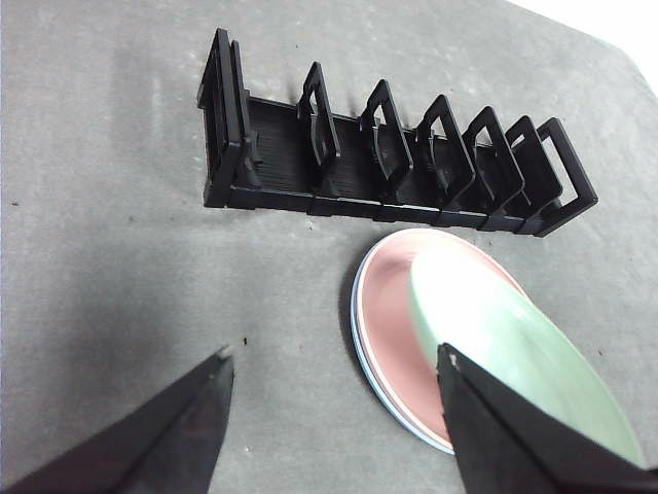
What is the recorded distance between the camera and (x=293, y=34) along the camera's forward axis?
53.6 cm

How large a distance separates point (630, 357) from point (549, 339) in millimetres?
154

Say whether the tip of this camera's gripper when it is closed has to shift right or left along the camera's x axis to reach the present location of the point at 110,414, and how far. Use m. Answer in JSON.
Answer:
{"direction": "left", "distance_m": 0.136}

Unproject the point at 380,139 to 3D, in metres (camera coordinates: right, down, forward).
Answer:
(0.045, -0.111, 0.478)

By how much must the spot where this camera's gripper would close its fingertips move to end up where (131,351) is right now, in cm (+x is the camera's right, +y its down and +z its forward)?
(-13.3, 3.7, 17.8)

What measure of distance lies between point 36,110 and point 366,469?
1.181ft

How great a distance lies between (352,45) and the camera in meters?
0.576

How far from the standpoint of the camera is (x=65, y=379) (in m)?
0.278

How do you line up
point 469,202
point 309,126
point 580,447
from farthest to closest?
point 469,202 → point 309,126 → point 580,447

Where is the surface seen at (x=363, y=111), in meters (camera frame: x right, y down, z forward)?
(0.027, -0.139, 0.477)

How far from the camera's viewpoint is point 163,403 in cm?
9.1

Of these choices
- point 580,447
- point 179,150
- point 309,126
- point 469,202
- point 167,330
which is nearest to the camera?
point 580,447

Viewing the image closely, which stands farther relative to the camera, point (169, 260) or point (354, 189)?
point (354, 189)

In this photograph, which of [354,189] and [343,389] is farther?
[354,189]

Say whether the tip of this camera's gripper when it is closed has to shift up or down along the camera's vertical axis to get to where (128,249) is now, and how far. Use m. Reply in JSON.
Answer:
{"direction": "up", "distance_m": 0.028}

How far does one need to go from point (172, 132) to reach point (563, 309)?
1.428 feet

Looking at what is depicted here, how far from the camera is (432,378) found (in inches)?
15.35

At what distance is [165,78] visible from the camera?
1.384ft

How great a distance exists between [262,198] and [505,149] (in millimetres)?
255

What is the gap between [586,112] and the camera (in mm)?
776

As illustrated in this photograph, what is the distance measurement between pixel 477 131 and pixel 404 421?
31.9cm

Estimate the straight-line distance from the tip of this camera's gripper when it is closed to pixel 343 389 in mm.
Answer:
243

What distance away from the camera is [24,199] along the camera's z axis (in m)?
0.318

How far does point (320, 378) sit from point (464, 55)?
54.7cm

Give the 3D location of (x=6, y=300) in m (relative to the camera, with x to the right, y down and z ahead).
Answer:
(-0.200, 0.032, 0.285)

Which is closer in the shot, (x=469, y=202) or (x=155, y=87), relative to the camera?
(x=155, y=87)

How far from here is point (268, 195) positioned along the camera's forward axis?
0.387 metres
